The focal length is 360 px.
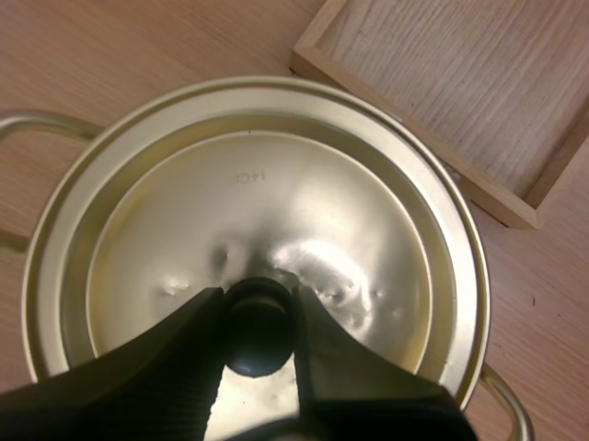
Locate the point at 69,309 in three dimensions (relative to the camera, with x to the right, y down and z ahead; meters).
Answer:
(-0.086, 0.034, 0.132)

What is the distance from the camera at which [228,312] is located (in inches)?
4.52

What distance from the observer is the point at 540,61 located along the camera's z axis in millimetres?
201

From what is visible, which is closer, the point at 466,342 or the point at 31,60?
the point at 466,342

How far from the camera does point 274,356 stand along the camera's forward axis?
111mm

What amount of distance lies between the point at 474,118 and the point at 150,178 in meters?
0.173

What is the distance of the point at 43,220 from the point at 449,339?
15.6 cm

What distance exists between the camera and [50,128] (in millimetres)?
119

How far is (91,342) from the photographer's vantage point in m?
0.137

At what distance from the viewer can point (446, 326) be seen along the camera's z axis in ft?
0.455

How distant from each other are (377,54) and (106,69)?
0.148 meters

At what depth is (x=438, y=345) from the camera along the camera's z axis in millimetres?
141

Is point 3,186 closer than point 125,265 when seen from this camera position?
No

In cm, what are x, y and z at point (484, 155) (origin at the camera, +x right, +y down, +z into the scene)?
(10.4, -3.6, 20.2)

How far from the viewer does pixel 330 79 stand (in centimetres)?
18.1

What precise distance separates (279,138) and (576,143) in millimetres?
169

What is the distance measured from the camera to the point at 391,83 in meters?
0.196

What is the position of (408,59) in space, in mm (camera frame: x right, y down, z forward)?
(59, -88, 196)

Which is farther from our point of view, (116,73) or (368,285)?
(116,73)

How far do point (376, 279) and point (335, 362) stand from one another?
0.077 metres

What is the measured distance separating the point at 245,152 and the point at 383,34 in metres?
0.115
